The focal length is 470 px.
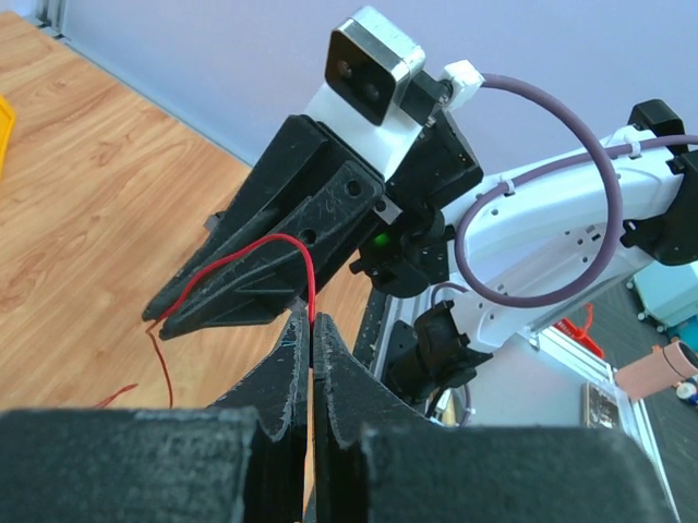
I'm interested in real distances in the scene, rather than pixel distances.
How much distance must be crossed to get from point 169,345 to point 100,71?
0.492 meters

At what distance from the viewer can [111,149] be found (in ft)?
2.072

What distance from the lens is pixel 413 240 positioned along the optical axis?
0.351 metres

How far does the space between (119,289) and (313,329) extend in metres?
0.460

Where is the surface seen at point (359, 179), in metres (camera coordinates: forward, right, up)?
(0.228, 0.005, 0.040)

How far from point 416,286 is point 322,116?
6.91 inches

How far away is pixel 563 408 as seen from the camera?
0.819 meters

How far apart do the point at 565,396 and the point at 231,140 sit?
74.5 centimetres

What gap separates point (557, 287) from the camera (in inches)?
18.88

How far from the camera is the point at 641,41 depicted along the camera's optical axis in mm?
630

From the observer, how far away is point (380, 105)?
22.9 centimetres

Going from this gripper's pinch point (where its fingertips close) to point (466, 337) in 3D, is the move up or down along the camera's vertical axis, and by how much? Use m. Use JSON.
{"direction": "down", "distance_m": 0.068}

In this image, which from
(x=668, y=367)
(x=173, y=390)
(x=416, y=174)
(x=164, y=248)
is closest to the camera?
(x=416, y=174)

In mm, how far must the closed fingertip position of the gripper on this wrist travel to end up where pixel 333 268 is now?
117

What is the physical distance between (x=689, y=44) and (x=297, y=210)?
0.647 metres

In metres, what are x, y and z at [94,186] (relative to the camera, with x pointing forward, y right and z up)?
(0.577, -0.325, 0.095)

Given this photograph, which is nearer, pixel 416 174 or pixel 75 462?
pixel 75 462

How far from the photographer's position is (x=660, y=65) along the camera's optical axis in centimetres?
64.2

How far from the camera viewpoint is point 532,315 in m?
0.534

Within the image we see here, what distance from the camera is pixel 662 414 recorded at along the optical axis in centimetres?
289.7

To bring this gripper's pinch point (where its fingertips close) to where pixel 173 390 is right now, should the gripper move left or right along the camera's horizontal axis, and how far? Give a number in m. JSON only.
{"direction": "left", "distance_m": 0.170}

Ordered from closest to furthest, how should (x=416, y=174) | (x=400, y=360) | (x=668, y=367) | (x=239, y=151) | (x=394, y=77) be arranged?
(x=394, y=77)
(x=416, y=174)
(x=400, y=360)
(x=239, y=151)
(x=668, y=367)

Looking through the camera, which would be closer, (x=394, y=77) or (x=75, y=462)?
(x=75, y=462)

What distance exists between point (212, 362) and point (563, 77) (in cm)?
60.2

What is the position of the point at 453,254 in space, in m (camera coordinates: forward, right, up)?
(0.379, 0.081, 0.005)

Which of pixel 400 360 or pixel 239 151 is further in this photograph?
pixel 239 151

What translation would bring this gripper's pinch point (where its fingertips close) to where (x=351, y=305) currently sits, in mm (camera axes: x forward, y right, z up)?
(551, 15, -47)
